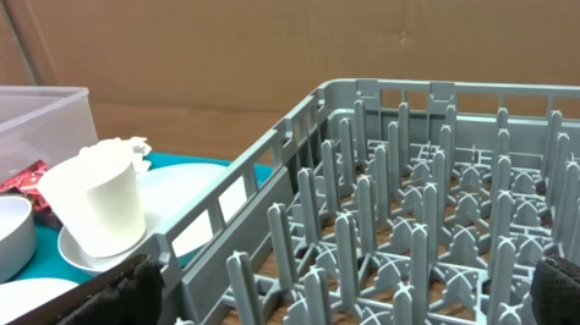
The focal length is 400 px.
- In this image, should the gripper shift left or right to narrow the gap between itself and the white cup?
a. left
b. right
- a. left
- Would translating the large grey plastic dishwasher rack seen at (411, 208) in the image's +x direction increase its horizontal distance from the gripper?
a. Yes
b. No
- a. Yes
